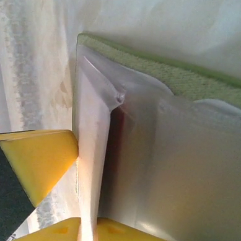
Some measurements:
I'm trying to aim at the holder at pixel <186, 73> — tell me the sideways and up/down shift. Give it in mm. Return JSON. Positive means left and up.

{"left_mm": -26, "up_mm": 59}

